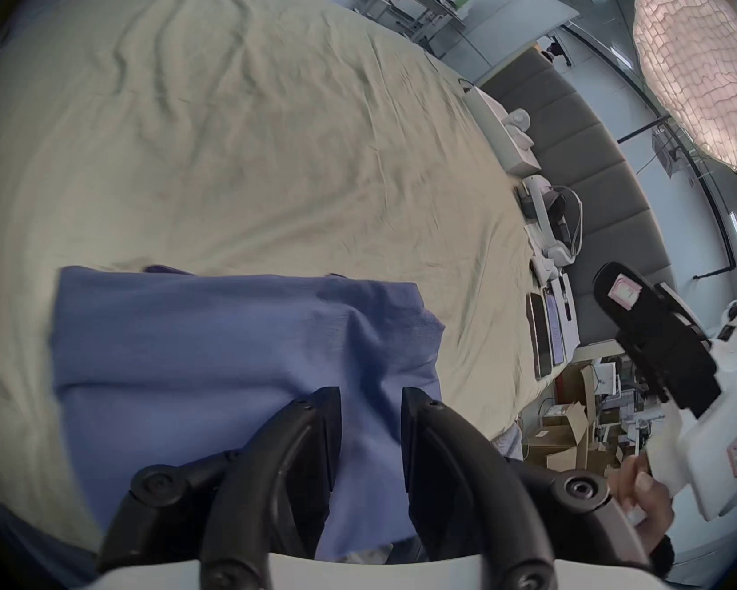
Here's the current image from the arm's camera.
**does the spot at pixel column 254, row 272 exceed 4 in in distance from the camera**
Yes

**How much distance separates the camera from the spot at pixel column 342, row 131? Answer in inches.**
Looks like 10 in.

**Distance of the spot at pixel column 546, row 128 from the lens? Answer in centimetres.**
It's 58 cm away.

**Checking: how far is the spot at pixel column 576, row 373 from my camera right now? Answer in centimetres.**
143 cm.

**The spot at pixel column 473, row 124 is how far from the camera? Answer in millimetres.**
It's about 537 mm away.

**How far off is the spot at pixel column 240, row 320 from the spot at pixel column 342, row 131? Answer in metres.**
About 0.24 m.

